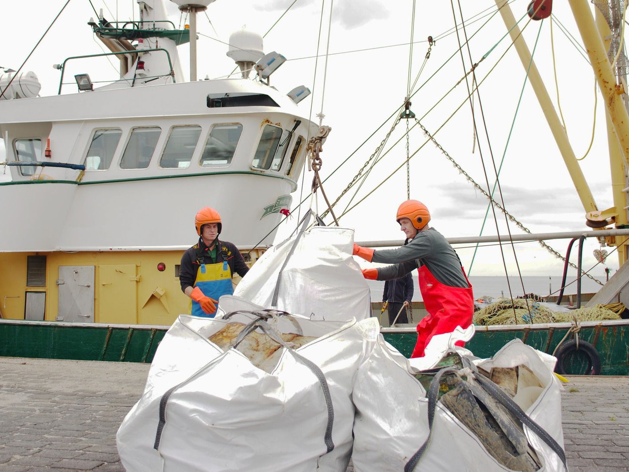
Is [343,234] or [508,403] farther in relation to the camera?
[343,234]

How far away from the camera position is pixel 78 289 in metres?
7.91

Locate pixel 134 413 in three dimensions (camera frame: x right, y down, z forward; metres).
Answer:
(-0.86, 0.84, 2.80)

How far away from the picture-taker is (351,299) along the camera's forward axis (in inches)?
158

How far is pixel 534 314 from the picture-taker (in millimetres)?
7521

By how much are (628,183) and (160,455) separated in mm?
9404

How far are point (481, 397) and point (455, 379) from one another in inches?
5.7

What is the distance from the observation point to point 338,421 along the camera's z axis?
283cm

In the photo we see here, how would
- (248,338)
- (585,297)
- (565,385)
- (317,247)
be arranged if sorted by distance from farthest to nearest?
(585,297) → (565,385) → (317,247) → (248,338)

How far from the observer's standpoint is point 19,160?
8.66 m

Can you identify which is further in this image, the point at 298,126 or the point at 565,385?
the point at 298,126

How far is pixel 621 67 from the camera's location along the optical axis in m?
9.73

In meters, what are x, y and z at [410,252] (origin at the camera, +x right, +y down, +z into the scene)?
(0.65, 0.11, 3.97)

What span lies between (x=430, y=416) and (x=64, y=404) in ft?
11.2

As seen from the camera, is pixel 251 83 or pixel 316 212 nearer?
pixel 316 212

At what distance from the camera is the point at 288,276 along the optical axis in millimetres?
3899

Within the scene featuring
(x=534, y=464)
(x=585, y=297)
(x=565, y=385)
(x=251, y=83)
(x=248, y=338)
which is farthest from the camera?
(x=585, y=297)

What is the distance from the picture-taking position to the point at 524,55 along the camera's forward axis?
9.51 meters

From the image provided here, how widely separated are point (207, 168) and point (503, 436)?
5.89 meters

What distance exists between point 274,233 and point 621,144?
4.87 m

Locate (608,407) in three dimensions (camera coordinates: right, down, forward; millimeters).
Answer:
(2384, 1386, 4737)

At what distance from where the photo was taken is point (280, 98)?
8.13m

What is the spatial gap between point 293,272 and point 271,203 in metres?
4.42
